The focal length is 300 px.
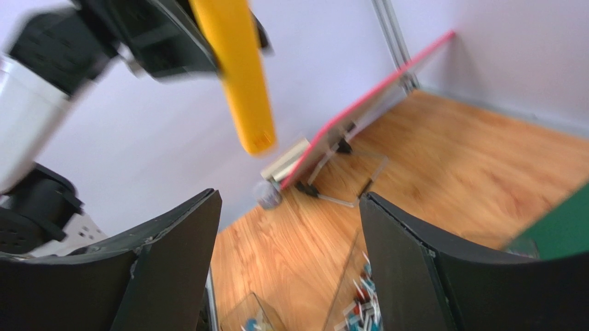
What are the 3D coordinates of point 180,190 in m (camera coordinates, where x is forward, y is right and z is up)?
(0.767, -0.285, -0.066)

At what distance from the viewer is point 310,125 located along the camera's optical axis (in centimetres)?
82.7

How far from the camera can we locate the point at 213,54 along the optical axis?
14.3 cm

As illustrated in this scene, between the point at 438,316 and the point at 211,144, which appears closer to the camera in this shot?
the point at 438,316

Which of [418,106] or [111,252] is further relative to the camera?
[418,106]

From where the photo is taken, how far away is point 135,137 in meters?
0.675

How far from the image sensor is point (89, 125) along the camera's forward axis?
63.2cm

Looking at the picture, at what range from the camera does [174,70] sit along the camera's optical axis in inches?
7.05

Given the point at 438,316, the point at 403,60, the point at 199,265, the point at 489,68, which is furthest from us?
the point at 403,60

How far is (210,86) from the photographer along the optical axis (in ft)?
2.235

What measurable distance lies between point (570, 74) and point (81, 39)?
2.161ft

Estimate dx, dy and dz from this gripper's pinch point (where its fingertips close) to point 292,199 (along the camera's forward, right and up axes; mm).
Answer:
(599, 6, -71)

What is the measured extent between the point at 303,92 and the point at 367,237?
67.7 cm

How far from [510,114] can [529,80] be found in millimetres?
75

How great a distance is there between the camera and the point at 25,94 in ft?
0.885

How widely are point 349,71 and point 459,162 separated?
37.8 centimetres

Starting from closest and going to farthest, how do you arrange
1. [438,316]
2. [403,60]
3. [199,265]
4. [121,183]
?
[438,316] → [199,265] → [121,183] → [403,60]

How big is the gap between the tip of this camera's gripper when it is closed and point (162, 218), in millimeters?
63

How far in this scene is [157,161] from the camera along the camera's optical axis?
28.19 inches

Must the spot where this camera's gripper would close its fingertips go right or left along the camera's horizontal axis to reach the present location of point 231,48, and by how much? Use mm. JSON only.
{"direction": "left", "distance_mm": 28}

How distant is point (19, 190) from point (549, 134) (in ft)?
2.640

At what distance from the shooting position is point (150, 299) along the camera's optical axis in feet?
0.260

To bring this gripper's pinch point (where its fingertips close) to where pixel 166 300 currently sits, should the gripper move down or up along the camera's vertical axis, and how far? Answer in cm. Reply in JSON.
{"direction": "down", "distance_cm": 2.4}

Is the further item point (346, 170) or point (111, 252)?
point (346, 170)

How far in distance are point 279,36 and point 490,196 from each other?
0.545m

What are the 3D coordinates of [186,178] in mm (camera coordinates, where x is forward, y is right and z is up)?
(759, -268, -36)

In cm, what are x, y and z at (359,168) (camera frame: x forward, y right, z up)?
(70.2, 16.3, -0.8)
